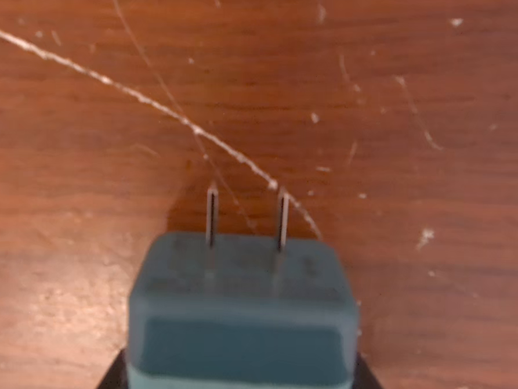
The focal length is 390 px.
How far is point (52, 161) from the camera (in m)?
0.089
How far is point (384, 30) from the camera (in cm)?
8.0
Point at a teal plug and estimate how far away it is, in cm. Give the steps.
Location: (245, 311)
Edges: (128, 338), (357, 338)
Size in pixels = 357 − 128 = 229 px
Actual size ≈ 3.9 cm
Distance = focal length × actual size ÷ size in pixels = 390 × 3.9 ÷ 229 = 6.6 cm
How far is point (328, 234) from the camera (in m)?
0.089
